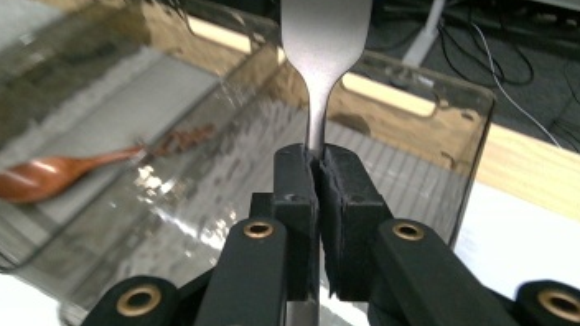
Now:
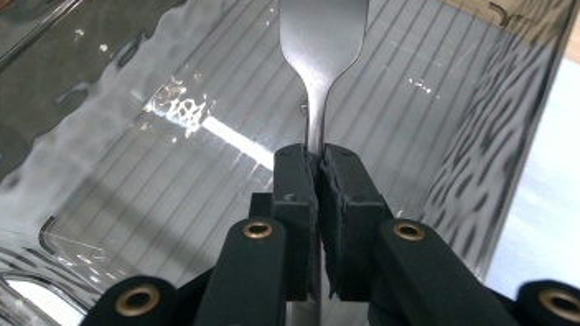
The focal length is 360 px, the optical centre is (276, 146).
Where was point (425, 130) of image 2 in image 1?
hidden
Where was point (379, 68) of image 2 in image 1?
hidden
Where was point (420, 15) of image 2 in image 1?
[392, 162]
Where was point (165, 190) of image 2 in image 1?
hidden
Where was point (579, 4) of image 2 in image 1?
[475, 171]
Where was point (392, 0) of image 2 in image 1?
[371, 152]
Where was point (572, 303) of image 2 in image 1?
on the gripper
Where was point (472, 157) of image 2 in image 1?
hidden
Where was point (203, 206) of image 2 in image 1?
hidden
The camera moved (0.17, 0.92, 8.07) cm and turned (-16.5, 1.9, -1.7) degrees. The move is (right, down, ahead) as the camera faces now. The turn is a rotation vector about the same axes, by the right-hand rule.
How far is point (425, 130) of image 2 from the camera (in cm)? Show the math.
Same point in image 1: hidden, so can't triangulate
Depth ≈ 18.7 cm
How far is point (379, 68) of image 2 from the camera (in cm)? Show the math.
Same point in image 1: hidden, so can't triangulate
Depth ≈ 20.1 cm
